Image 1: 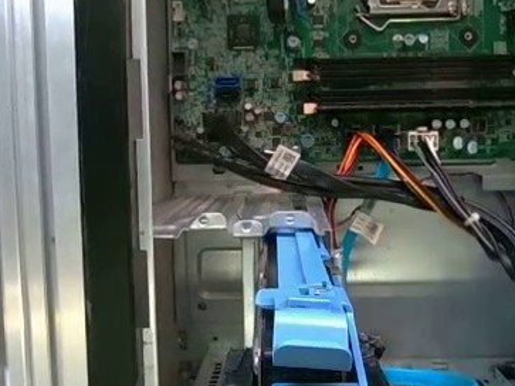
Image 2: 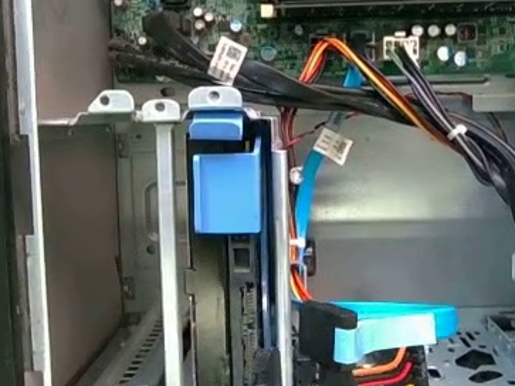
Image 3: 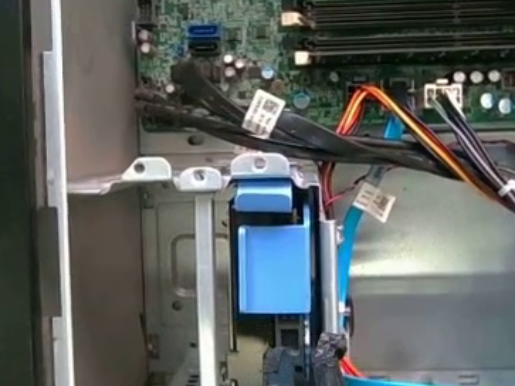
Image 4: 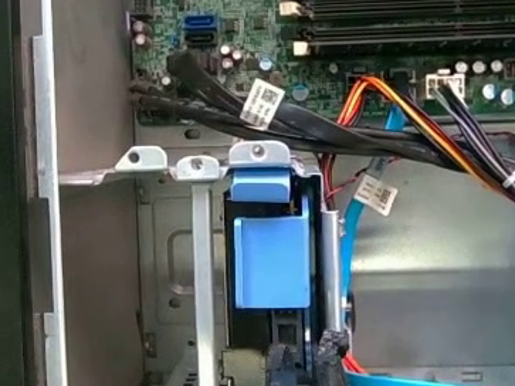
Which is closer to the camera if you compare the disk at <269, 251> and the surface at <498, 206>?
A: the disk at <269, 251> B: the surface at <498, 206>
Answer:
A
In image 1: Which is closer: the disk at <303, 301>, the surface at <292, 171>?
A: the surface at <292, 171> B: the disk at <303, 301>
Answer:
B
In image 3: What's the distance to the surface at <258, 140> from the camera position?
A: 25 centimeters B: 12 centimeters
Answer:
A
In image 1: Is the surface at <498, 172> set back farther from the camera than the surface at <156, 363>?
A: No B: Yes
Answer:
B
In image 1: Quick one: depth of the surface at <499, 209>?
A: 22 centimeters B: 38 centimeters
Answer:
B
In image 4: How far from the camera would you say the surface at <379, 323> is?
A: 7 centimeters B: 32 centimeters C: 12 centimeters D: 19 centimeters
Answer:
B
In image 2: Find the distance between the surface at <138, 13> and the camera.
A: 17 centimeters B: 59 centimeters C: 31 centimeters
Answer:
C
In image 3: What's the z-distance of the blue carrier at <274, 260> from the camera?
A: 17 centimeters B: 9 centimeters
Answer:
A
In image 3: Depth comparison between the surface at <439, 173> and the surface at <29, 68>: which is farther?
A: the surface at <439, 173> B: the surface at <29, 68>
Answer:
A
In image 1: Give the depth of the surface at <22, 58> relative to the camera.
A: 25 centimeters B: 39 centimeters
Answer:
B
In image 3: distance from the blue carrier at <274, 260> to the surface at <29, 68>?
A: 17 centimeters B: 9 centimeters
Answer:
B
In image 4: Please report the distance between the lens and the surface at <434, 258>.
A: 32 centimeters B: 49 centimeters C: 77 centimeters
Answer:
A
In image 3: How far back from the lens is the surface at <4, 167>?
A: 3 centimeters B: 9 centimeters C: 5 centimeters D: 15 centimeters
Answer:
D
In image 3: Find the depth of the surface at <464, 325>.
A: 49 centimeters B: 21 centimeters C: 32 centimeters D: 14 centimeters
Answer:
C
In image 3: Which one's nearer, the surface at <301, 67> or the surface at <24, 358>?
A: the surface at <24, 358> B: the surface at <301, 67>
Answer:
A
